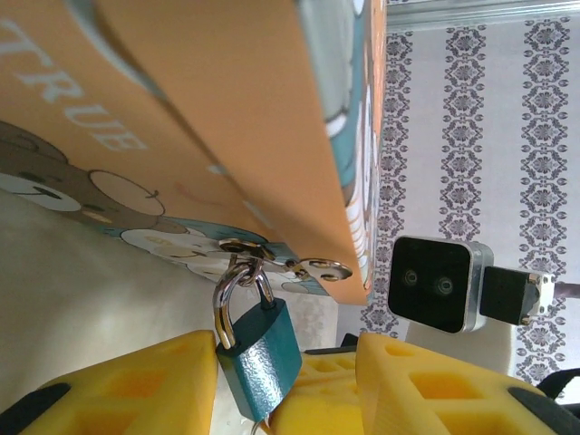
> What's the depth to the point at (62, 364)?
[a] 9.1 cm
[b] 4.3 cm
a
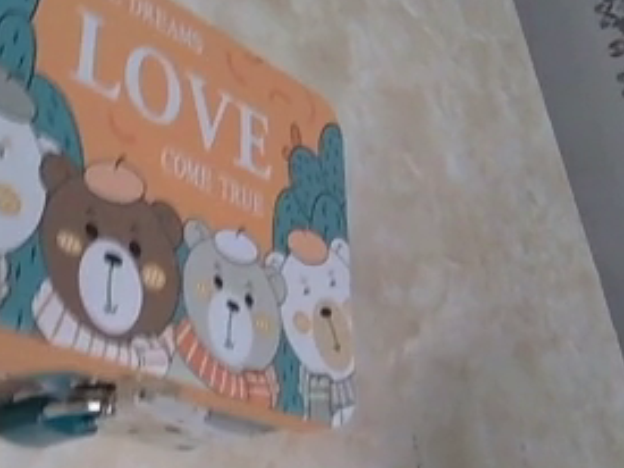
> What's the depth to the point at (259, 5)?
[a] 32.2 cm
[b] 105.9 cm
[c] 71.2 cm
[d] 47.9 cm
d
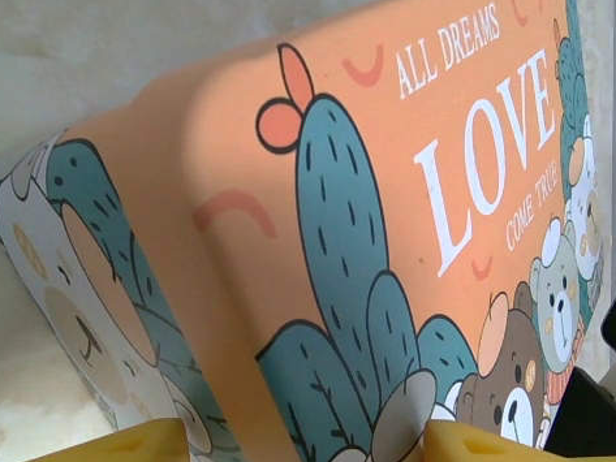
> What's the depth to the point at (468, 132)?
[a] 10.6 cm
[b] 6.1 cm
a
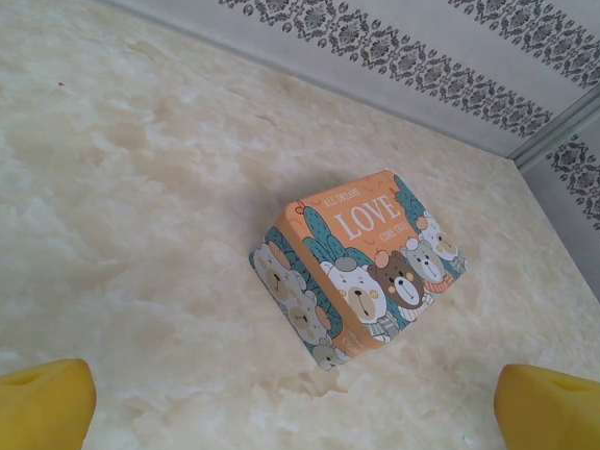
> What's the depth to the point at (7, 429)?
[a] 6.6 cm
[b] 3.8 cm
a
